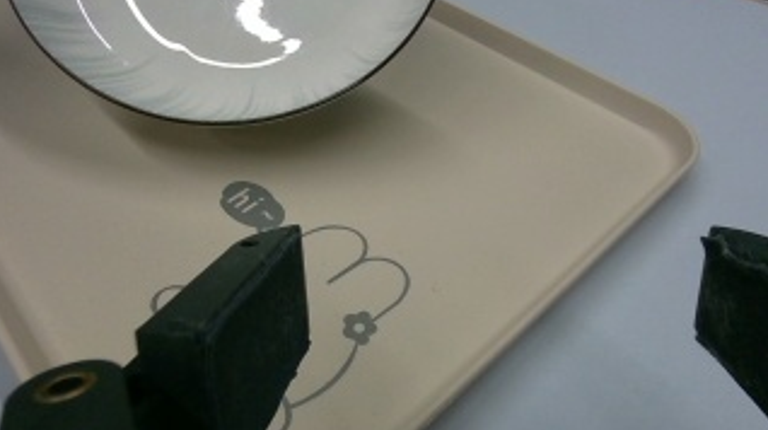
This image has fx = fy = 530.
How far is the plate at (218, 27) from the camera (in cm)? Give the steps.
Real size ≈ 16.2 cm
Edge pixels: (27, 27), (416, 27)
Size in the image = 416 - 27 = 389 px
Distance = focal length × real size / size in the image = 530 × 16.2 / 389 = 22.1 cm
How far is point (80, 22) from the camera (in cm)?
22.7
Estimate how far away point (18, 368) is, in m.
0.145
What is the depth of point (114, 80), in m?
0.219
